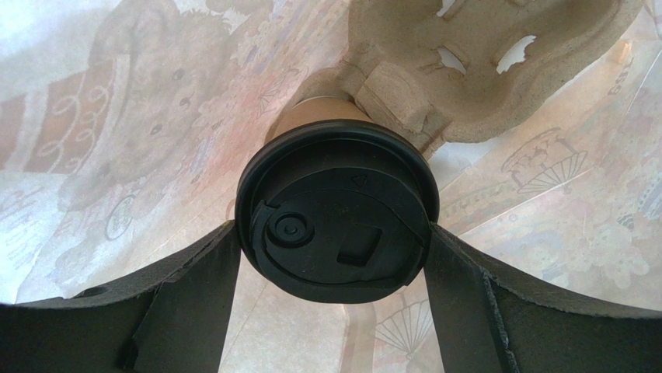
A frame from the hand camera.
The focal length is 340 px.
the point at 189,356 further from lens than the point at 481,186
no
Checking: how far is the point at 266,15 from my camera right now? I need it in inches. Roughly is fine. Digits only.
8
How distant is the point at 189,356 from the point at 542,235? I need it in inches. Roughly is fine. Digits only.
8
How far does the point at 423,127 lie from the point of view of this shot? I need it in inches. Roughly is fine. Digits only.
7
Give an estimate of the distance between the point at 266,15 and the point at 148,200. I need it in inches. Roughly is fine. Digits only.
7
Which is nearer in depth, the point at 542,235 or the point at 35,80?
point at 542,235
